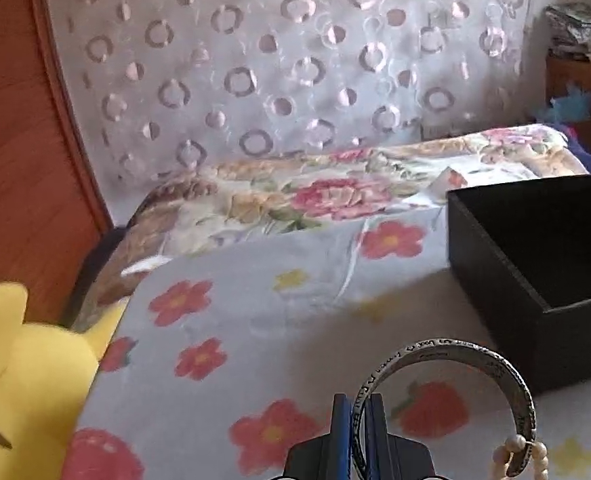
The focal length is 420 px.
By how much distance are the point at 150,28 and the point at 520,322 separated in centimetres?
205.8

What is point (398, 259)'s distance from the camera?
0.970 feet

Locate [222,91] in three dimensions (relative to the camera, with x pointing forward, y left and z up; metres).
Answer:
(1.909, 0.363, 0.716)

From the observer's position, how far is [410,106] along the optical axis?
196.9cm

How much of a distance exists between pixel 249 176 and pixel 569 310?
1.179 m

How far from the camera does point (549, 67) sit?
1795 millimetres

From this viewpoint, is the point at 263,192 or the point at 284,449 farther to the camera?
the point at 263,192

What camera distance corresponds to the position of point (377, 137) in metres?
2.050

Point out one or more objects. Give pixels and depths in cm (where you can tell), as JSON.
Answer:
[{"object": "yellow plush toy", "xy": [0, 418]}, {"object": "circle-patterned curtain", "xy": [291, 52], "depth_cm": 183.2}]

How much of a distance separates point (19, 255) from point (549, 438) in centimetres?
94.2

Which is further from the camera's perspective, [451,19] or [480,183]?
[451,19]

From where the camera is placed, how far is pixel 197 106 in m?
1.932

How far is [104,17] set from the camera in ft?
5.491

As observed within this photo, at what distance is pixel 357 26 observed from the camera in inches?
70.10

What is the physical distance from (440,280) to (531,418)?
0.530ft

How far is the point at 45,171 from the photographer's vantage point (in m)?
0.907

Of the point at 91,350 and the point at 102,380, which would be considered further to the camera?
the point at 91,350

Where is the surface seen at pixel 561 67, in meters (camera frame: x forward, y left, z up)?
(1.698, -1.302, 0.953)
